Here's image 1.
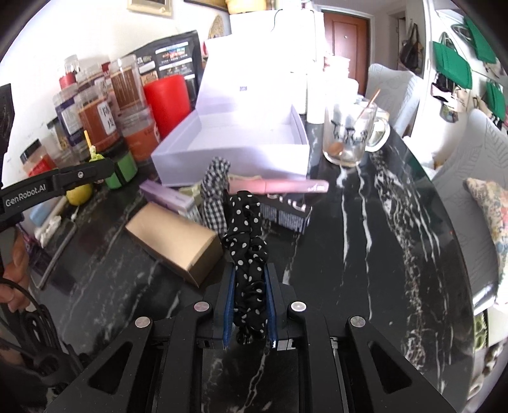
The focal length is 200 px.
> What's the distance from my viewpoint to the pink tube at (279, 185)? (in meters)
Somewhere near 0.219 metres.
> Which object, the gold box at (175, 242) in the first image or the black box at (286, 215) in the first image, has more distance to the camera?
I'd go with the black box.
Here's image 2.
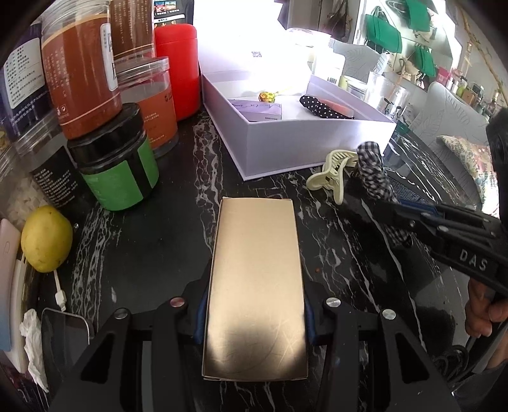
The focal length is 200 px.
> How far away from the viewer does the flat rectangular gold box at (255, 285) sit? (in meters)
It's about 0.086 metres away.
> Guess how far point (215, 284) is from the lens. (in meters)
Roughly 0.086 metres.
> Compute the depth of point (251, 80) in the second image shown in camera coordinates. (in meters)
About 0.295 metres.
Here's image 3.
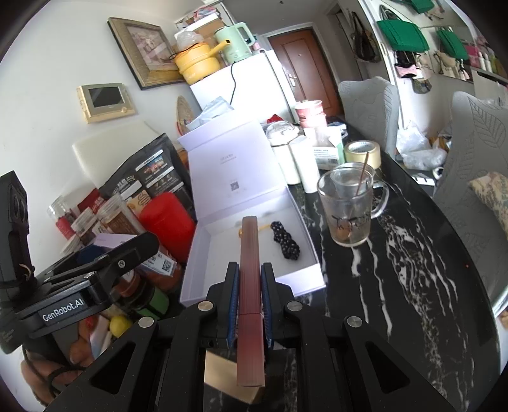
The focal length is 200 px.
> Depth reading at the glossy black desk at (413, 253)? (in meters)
0.224 metres or so.
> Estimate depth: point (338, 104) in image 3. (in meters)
About 3.116 metres from the camera.
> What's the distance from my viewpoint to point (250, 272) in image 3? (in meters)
The camera is 0.118 metres from point (250, 272) in image 3.
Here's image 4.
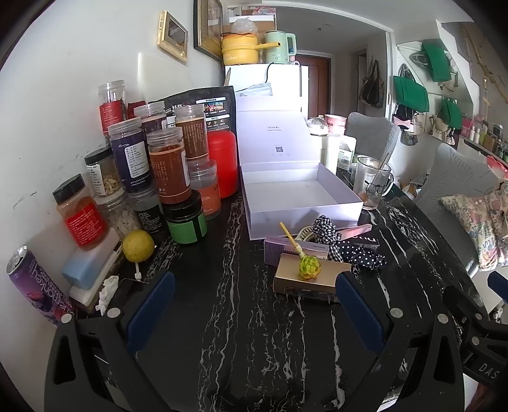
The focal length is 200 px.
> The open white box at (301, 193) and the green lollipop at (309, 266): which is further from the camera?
The open white box, it's more distant.
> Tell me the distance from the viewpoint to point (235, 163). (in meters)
About 0.448 metres from the camera.
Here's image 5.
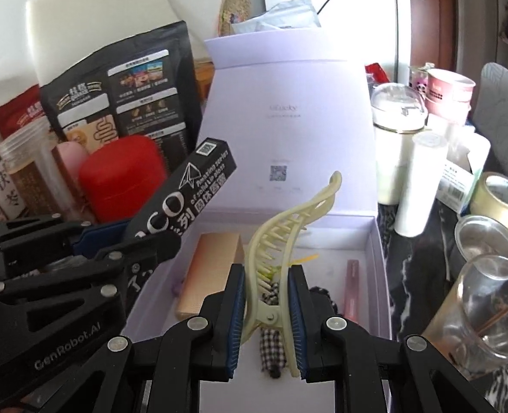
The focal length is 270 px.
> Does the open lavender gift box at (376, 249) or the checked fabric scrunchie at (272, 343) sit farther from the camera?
The open lavender gift box is further away.
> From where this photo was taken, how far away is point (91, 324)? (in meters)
About 0.077 metres.
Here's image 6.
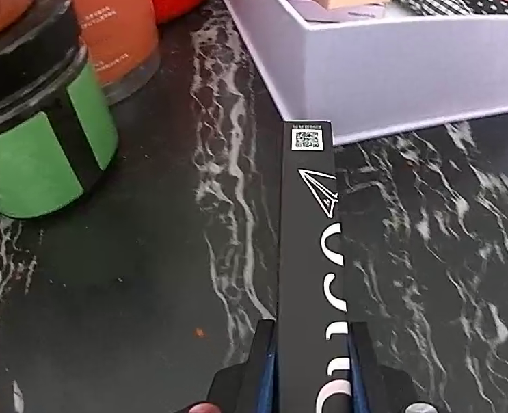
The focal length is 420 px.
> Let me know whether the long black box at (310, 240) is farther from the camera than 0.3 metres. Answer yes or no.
No
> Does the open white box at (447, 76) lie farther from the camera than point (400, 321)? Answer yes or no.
Yes
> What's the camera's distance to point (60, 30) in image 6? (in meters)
Maybe 0.132 metres.
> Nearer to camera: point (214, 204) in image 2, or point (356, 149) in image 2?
Point (214, 204) in image 2.
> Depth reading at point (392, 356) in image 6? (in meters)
0.122 metres, roughly.
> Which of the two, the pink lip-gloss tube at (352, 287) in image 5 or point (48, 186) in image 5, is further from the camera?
The pink lip-gloss tube at (352, 287) in image 5.
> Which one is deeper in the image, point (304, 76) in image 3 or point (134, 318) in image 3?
The more distant is point (304, 76) in image 3.
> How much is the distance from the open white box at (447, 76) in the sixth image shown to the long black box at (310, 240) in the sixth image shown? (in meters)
Approximately 0.107 metres.
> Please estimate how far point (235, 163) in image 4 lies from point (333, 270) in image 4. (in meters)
Around 0.325 metres, point to point.
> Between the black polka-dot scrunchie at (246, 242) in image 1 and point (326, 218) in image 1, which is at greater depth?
Point (326, 218) in image 1 is the farther one.
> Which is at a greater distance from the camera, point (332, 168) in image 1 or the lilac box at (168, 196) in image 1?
point (332, 168) in image 1
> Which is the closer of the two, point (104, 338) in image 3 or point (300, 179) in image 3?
Looks like point (104, 338) in image 3.
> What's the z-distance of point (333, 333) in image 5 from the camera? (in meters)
Maybe 0.073 metres.
